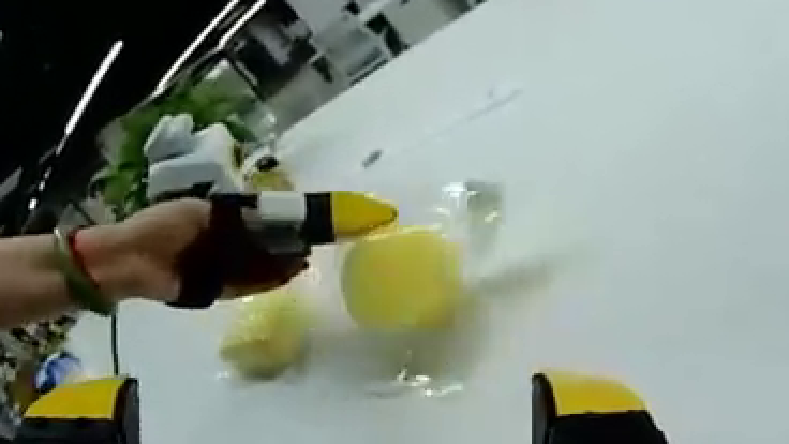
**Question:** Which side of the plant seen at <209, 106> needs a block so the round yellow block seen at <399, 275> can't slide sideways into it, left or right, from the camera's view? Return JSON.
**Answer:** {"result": "right"}

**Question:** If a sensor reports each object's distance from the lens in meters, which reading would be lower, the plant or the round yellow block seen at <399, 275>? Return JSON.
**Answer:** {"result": "the round yellow block"}

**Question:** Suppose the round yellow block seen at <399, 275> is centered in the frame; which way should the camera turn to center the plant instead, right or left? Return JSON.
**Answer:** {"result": "left"}

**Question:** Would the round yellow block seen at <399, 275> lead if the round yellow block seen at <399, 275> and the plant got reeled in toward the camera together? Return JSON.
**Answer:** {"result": "yes"}

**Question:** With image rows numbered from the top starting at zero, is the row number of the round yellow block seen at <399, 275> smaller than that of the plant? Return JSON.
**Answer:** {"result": "no"}

